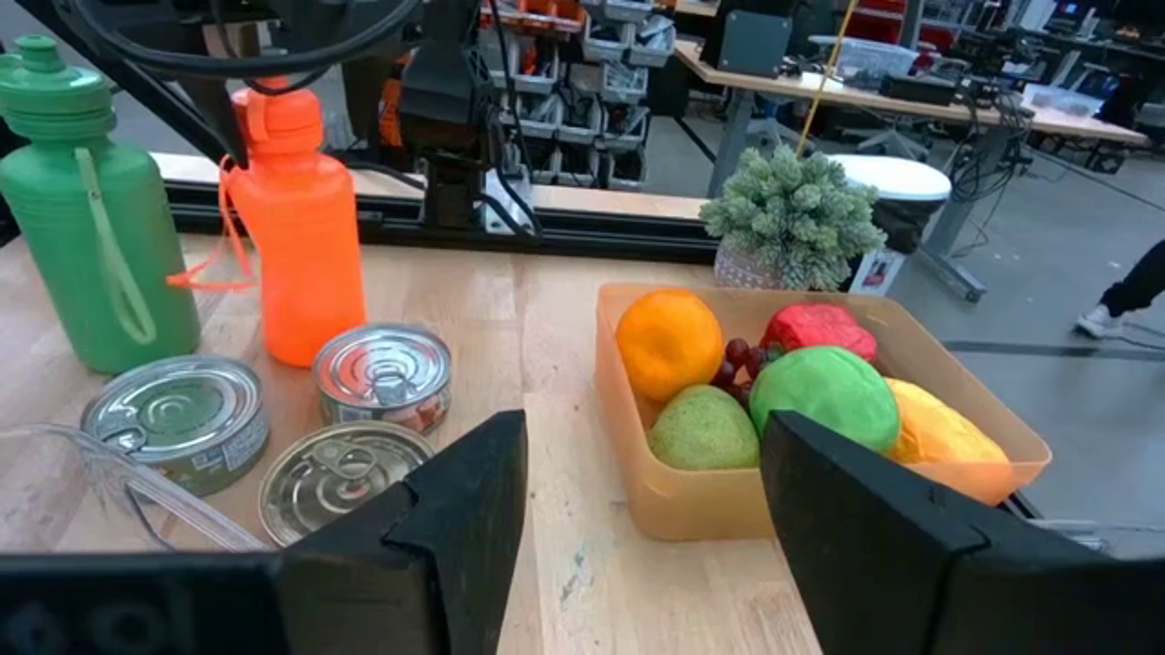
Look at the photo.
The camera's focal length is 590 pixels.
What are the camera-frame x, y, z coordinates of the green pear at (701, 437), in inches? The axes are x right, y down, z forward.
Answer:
[2.5, 2.3, 12.6]
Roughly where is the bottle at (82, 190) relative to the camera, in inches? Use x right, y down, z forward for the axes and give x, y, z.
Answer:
[-10.6, -3.0, 12.3]
